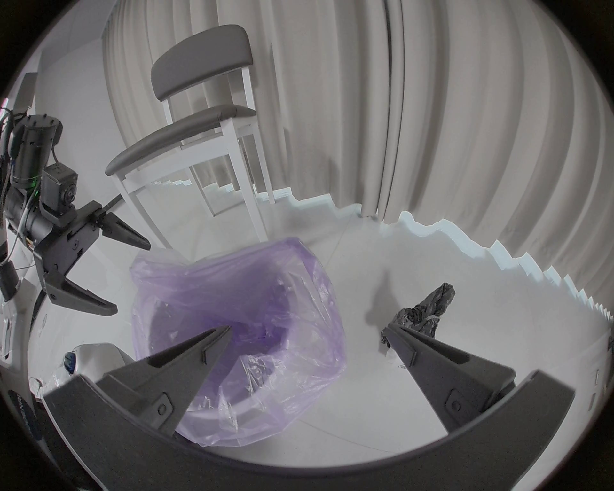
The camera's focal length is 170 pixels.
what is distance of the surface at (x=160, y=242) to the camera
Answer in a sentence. Looking through the camera, the surface at (x=160, y=242) is about 41.5 cm away.
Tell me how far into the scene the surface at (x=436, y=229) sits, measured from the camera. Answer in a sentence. The surface at (x=436, y=229) appears at a camera distance of 57.7 cm.
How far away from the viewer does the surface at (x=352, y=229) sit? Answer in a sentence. Looking through the camera, the surface at (x=352, y=229) is about 62.4 cm away.
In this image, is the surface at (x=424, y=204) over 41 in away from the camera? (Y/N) N.
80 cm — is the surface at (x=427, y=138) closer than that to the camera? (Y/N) Y.
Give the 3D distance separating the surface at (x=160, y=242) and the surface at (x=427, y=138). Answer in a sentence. The surface at (x=427, y=138) lies at a distance from the surface at (x=160, y=242) of about 91.0 cm.
